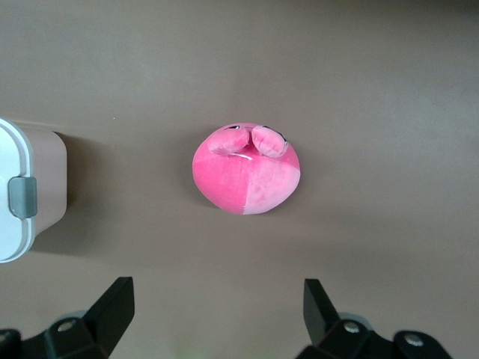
> Which side should I shove the lid from, left or right, so it slides out of the frame across the more distant side edge?
Left
> Imagine arms parked at each side of the frame. Which arm, right or left, would need to stretch less to reach the lid?
Left
